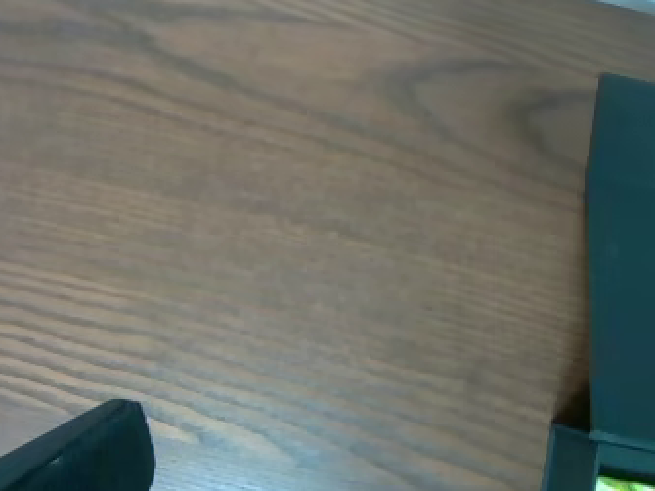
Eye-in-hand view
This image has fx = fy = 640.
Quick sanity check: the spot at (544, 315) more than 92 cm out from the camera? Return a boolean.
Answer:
False
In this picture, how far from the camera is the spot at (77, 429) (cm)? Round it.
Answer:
Around 9 cm.
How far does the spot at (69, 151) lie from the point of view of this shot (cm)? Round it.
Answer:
Around 45 cm.
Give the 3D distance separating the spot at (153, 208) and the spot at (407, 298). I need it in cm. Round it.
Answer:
Around 17 cm.
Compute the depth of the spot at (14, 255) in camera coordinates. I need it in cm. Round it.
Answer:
Around 44 cm.
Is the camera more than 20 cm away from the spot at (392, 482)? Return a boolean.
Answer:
True
